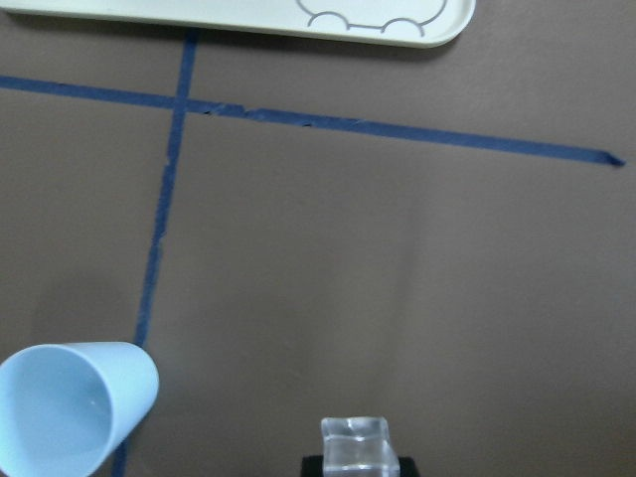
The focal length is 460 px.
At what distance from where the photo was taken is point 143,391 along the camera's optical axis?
29.8 centimetres

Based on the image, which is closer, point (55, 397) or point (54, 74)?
point (55, 397)

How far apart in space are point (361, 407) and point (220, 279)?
0.134m

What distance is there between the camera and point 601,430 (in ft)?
1.011

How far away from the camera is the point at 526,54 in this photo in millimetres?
331

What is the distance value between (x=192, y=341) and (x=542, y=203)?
10.49 inches

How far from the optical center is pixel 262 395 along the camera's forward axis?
1.060 ft

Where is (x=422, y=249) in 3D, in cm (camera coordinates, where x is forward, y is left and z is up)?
(32.5, -7.3, -0.9)

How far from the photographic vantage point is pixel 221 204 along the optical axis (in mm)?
336

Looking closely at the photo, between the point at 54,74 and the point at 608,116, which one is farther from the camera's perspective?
the point at 54,74

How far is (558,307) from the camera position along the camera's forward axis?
31.6cm

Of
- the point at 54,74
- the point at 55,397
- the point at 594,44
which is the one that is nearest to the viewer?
the point at 55,397

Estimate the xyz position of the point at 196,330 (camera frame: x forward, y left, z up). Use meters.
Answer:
(0.330, 0.088, -0.067)

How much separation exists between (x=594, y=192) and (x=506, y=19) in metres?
0.140

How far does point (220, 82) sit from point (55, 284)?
0.193 metres

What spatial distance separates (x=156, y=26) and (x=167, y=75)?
0.040 metres

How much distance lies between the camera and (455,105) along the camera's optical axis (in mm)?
331

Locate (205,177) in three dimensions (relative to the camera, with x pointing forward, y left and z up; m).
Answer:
(0.338, 0.084, 0.044)

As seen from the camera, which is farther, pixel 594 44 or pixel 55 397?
pixel 594 44

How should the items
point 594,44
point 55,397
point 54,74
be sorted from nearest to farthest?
point 55,397 < point 594,44 < point 54,74

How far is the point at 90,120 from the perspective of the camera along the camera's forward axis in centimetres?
34.7

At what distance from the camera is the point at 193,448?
32.3 centimetres

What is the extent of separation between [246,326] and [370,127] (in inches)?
6.64
